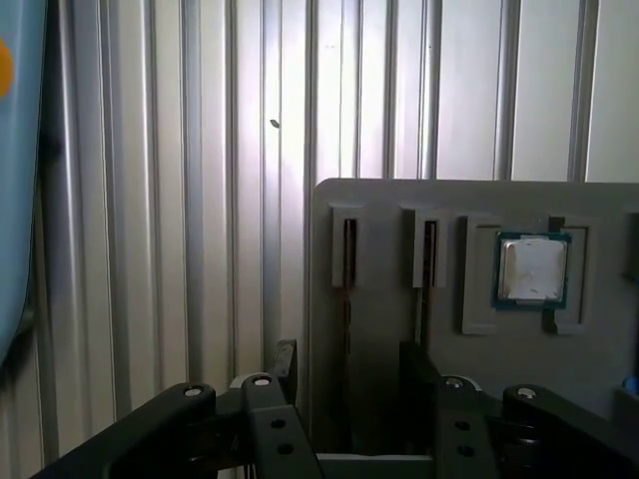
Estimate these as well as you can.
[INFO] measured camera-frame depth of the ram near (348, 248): 180 millimeters
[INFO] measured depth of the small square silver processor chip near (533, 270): 188 millimeters
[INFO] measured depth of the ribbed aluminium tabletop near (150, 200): 201 millimeters
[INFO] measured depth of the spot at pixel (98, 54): 193 millimeters
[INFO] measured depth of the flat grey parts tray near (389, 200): 194 millimeters
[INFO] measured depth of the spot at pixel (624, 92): 199 millimeters
